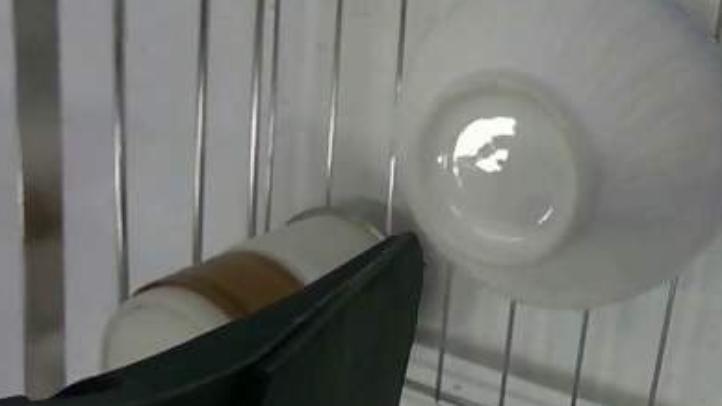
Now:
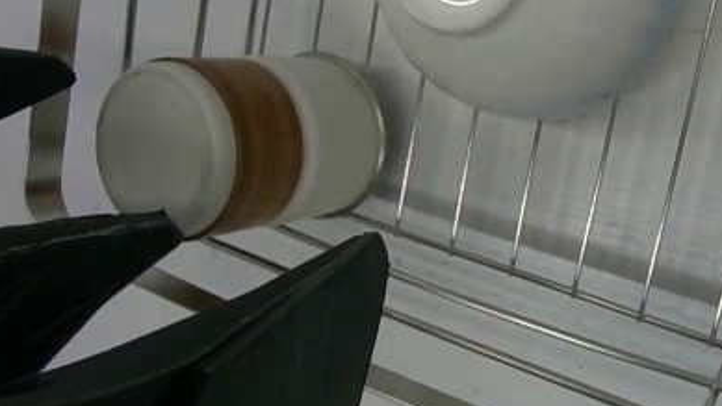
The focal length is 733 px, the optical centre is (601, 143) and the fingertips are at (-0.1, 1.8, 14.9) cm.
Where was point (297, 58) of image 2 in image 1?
[302, 220]
